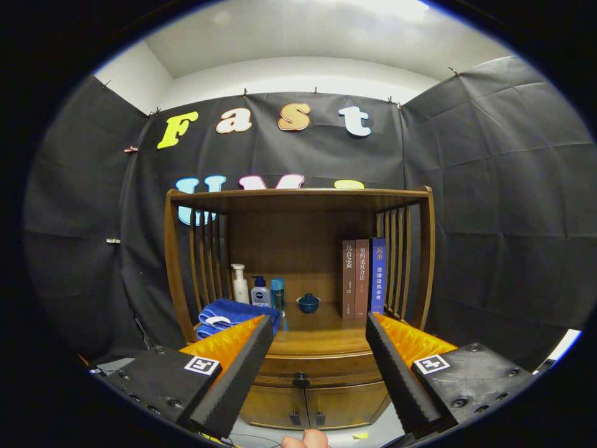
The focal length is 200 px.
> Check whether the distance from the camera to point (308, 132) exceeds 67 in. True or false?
False.
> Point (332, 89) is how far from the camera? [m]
Point (332, 89) has a depth from the camera of 1.169 m.
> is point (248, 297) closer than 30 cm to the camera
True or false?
False.
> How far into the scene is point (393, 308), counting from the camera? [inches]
From where the picture was taken, point (393, 308) is about 18.6 in away.
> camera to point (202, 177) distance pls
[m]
The z-distance from the camera to point (202, 177) is 1.065 m.
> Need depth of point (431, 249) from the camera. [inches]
Point (431, 249) lies at roughly 13.4 in from the camera.
